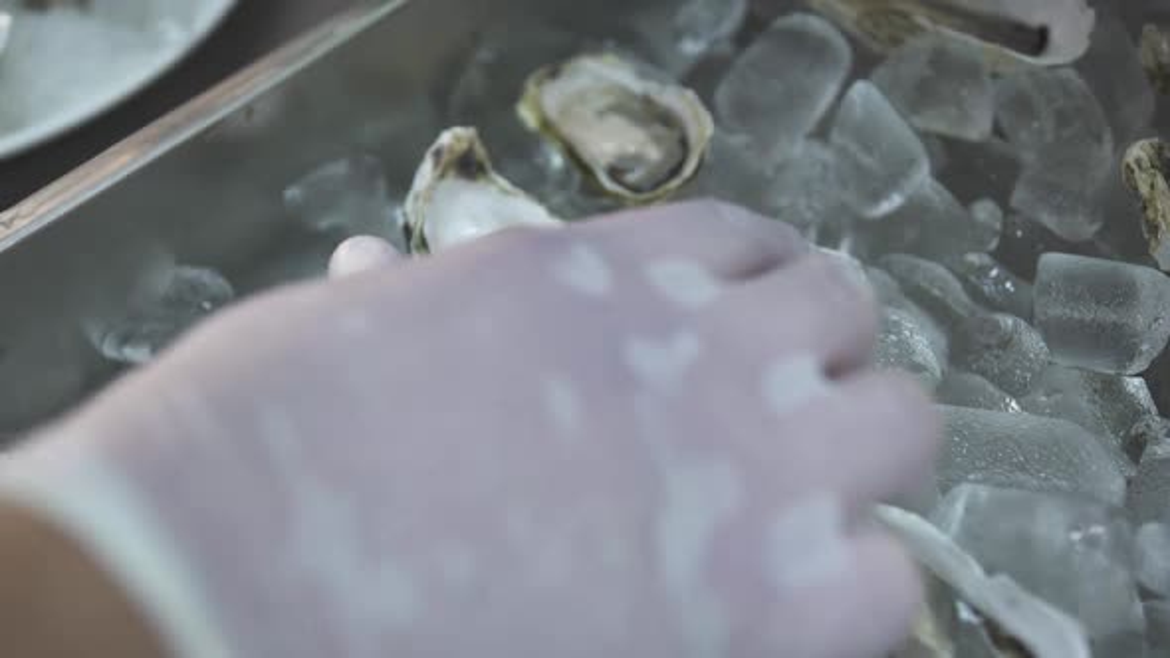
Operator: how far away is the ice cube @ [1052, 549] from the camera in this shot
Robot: 43.4cm
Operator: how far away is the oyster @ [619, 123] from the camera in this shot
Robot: 56.5cm
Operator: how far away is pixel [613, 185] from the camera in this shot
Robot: 55.1cm
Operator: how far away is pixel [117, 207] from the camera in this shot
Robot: 51.6cm
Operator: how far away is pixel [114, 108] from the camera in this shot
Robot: 55.0cm
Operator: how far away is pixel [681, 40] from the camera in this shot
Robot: 60.8cm
